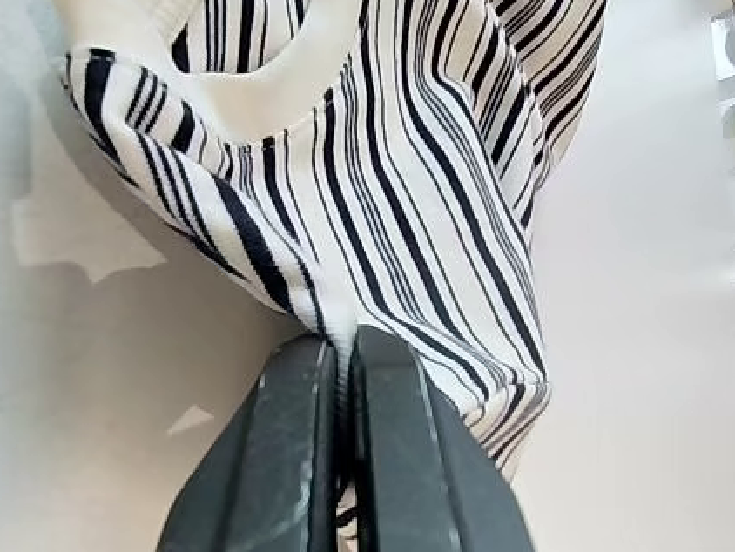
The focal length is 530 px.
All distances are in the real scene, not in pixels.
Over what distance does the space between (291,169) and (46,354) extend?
0.068 m

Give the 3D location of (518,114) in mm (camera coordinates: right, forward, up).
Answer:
(57, 205, 61)

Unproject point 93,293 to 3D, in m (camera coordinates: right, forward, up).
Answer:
(-0.059, 0.112, -0.004)

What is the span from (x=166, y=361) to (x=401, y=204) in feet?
0.246

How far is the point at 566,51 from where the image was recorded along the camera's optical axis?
218 mm

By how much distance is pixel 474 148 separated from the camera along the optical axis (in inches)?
7.02

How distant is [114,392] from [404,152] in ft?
0.334

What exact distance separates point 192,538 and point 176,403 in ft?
0.225

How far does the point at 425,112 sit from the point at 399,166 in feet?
0.086

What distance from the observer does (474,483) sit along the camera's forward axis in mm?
61

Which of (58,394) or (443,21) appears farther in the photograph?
(443,21)

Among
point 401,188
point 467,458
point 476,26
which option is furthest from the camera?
point 476,26

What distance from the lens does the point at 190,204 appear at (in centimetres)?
9.7

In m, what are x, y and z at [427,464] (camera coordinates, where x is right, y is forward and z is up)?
(0.007, 0.063, -0.023)

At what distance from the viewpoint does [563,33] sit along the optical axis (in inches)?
8.47

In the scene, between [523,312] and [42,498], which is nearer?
[42,498]

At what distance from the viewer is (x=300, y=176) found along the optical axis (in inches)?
5.27

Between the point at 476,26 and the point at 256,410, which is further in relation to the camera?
the point at 476,26

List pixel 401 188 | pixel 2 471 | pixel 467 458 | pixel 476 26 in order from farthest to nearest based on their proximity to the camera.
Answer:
pixel 476 26 → pixel 401 188 → pixel 2 471 → pixel 467 458

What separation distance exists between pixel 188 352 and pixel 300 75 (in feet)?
0.253

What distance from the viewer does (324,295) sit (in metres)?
0.093

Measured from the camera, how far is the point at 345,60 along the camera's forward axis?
0.504ft

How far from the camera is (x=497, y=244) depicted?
16.4 cm
